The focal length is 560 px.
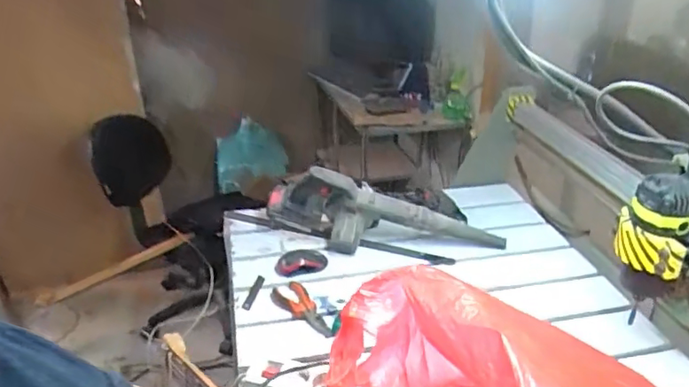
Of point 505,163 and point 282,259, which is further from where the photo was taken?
point 505,163

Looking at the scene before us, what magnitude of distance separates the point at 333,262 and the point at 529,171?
2.019 ft

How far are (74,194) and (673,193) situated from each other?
177.5cm

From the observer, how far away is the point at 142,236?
189.6 centimetres

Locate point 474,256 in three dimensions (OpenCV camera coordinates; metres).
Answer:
(0.259, 0.125, 1.097)

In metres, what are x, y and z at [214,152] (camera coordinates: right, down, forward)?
(-0.501, -0.156, 2.218)

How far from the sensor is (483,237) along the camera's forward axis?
3.708ft

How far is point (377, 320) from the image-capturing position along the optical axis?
68.7 cm

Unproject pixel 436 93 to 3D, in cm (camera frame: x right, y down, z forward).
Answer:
(31.4, -33.9, 190.2)

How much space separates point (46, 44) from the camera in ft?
6.08

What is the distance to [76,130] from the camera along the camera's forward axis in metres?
1.90

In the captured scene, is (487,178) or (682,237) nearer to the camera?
(682,237)

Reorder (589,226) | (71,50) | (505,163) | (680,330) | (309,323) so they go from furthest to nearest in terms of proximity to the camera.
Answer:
1. (71,50)
2. (505,163)
3. (589,226)
4. (680,330)
5. (309,323)

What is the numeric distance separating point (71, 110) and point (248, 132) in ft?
1.92

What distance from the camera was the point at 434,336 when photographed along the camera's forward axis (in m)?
0.61

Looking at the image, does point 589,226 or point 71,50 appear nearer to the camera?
point 589,226

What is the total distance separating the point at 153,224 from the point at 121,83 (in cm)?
47.1

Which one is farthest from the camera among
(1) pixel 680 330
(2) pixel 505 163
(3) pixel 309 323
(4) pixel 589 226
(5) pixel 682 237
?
(2) pixel 505 163

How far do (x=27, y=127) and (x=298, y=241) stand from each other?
4.028 feet

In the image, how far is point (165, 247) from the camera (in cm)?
182.9

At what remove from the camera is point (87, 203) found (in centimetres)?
190.4

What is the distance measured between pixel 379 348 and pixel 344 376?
0.06 metres

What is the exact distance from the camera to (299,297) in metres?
0.96
